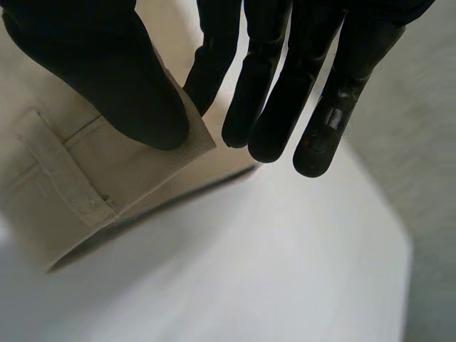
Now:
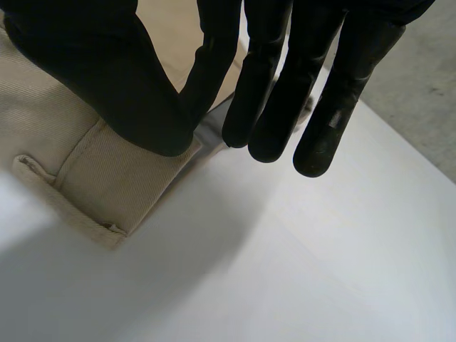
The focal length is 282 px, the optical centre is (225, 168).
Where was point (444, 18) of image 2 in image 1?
[413, 73]
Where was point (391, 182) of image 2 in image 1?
[319, 215]
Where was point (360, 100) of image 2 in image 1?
hidden
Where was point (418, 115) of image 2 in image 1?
[376, 156]
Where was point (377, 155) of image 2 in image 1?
[318, 187]
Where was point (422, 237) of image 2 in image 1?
[326, 270]
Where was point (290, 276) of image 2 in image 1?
[161, 280]
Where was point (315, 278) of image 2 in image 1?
[187, 287]
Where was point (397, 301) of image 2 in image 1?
[267, 320]
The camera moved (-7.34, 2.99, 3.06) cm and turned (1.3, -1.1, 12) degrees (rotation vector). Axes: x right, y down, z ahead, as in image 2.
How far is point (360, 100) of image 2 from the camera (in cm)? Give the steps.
Match in image 1: hidden, so can't triangulate
Depth ≈ 64.9 cm
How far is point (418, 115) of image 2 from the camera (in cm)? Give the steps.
Match in image 1: (376, 156)
Lens distortion: small
With the camera's turn undone = (376, 156) rotated by (-1.3, 1.1, -12) degrees = (377, 130)
Shift in x = 377 - 418 = -41 px
Pixels from centre = 377 - 225 = 152 px
Depth = (focal length * move right - pixels from centre * move ahead) / shift = (282 * (-7.34) - 152 * 3.06) / (-41) = (-2069.88 - 465.12) / (-41) = -2535 / (-41) = 61.8 cm
